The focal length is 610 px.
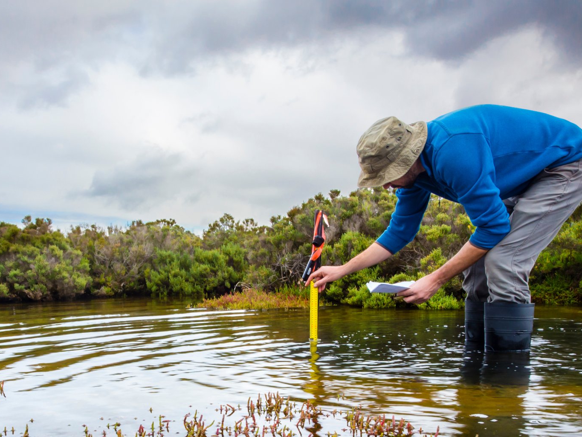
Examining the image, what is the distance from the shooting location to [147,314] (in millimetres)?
11006

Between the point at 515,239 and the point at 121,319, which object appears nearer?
the point at 515,239

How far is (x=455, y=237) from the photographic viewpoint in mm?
12215

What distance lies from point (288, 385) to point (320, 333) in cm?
312

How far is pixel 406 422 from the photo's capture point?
318 cm

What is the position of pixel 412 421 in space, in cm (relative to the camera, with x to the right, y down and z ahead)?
(61, 104, 326)

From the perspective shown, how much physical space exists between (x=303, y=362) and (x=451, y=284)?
686 centimetres

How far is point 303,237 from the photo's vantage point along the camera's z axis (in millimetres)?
14629

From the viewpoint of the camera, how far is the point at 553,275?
40.1 feet

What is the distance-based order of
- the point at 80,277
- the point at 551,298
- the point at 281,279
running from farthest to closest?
the point at 80,277 > the point at 281,279 > the point at 551,298

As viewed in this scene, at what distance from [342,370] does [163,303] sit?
10.1 m

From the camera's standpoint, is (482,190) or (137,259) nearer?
(482,190)

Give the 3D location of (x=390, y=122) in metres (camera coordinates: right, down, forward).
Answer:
(0.63, -0.63, 4.12)

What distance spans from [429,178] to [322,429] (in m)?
2.03

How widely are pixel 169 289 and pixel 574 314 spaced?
38.6 feet

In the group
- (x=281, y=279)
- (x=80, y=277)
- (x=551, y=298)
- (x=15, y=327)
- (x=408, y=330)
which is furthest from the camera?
(x=80, y=277)

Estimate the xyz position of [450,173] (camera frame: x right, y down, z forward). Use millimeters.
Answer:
(988, -283, 4037)

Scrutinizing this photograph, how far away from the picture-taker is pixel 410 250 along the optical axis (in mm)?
12696

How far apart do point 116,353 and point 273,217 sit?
1150cm

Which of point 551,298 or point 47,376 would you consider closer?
point 47,376

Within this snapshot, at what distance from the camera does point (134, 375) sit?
181 inches

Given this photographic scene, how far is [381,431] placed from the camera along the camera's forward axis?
10.2 ft

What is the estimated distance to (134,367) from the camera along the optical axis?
4.97 m
